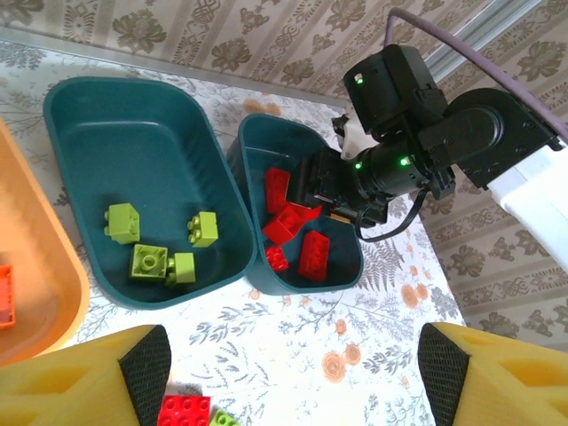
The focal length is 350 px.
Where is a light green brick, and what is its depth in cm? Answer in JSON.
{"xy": [204, 234], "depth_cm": 38.1}
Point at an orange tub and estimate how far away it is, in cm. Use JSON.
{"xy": [48, 277], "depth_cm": 30.6}
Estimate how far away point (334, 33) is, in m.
0.57
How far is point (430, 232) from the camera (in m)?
0.77
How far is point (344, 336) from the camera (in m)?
0.48
